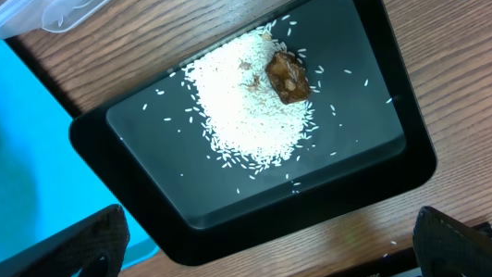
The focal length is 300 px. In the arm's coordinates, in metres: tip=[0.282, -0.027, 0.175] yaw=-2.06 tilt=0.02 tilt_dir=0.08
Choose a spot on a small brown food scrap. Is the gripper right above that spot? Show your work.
Small brown food scrap: pixel (285, 70)
Going straight down, the gripper lands at: (272, 74)
Offset right in the image: about 0.011 m
Offset up in the image: about 0.003 m
Image right, in the arm's axes = (cos(yaw), sin(yaw)) = (cos(-2.06), sin(-2.06)) = (-0.470, -0.883)
Image up, in the arm's axes = (-sin(yaw), cos(yaw)) = (0.883, -0.470)
Move = offset right * image right + offset up * image up = 0.011 * (-0.470, -0.883) + 0.003 * (0.883, -0.470) = (-0.003, -0.011) m
New position = tip + move = (0.282, -0.027) + (-0.003, -0.011) = (0.279, -0.038) m
Distance to move = sqrt((-0.003)^2 + (-0.011)^2) = 0.011 m
Lined up (within 0.02 m)? 0.011 < 0.02, so yes
